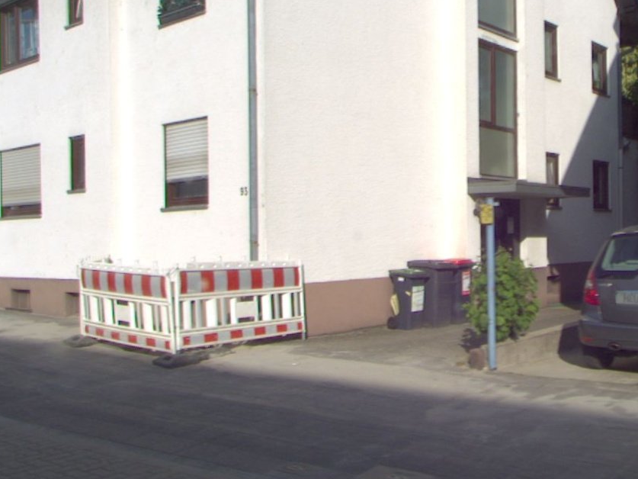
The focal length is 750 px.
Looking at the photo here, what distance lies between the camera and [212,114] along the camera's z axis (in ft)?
37.2

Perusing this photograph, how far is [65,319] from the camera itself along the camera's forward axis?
13.5m

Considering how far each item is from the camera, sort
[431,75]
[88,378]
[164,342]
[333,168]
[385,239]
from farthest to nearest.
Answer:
[431,75]
[385,239]
[333,168]
[164,342]
[88,378]

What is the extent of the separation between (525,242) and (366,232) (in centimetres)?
409

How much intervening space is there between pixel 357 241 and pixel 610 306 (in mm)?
4864

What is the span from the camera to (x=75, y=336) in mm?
10766

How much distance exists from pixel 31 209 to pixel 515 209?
929 cm

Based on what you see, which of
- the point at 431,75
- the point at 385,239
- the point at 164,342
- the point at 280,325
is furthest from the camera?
the point at 431,75

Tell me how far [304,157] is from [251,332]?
2.59m

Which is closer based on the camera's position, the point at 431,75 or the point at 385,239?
the point at 385,239

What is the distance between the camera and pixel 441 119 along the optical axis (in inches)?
515

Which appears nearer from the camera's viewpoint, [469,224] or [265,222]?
[265,222]

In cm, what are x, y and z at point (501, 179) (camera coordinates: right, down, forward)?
(338, -107, 1351)

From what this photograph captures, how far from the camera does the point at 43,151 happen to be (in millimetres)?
14650

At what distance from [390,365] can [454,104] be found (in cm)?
613

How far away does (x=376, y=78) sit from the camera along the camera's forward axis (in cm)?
1189

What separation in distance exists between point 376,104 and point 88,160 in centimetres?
503

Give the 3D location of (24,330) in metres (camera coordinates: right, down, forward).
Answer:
(-4.39, 1.33, 12.16)

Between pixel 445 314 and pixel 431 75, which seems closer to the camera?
pixel 445 314

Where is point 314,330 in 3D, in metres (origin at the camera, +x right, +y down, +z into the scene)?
(-0.04, 1.27, 11.01)

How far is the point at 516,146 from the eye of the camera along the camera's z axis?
14287 mm

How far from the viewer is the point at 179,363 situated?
8941mm

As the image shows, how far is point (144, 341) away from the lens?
384 inches
